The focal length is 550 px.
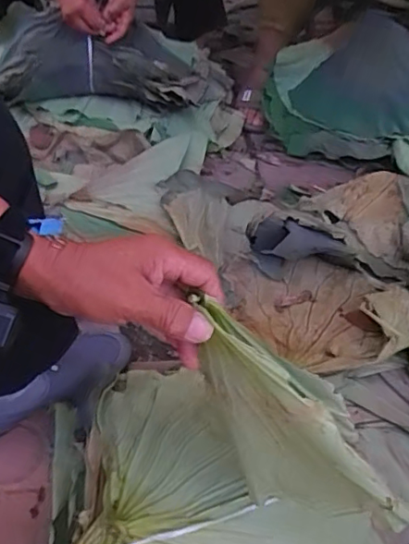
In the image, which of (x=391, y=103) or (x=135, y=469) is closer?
(x=135, y=469)

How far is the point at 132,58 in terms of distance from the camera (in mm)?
1310

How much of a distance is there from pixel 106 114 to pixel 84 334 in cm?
64.0

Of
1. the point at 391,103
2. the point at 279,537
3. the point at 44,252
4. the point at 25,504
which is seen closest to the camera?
the point at 44,252

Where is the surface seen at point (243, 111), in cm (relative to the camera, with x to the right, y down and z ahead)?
(10.5, -42.4, 147.1)

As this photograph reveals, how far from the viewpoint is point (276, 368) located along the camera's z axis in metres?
0.410

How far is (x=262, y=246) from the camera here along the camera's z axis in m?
0.970

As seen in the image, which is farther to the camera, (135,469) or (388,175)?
(388,175)

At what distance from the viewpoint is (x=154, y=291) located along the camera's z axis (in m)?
0.413

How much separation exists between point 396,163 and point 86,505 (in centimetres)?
105.0

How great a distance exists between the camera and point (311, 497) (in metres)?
0.541

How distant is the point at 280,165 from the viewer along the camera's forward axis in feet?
4.516

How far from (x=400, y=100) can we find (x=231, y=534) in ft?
3.699

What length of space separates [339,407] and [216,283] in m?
0.148

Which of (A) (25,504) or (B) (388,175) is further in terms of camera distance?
(B) (388,175)

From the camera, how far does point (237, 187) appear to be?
128.7cm

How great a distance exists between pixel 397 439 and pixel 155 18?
1500 millimetres

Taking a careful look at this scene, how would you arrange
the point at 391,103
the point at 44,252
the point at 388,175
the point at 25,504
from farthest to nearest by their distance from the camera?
the point at 391,103, the point at 388,175, the point at 25,504, the point at 44,252

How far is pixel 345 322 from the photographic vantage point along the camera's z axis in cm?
87.8

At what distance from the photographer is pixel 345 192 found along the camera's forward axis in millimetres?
1131

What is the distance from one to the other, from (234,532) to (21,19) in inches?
52.76

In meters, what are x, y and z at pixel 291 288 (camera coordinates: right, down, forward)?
(0.150, 0.029, 0.945)

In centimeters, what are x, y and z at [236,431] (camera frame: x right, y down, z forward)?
(3.0, 14.8, 50.7)
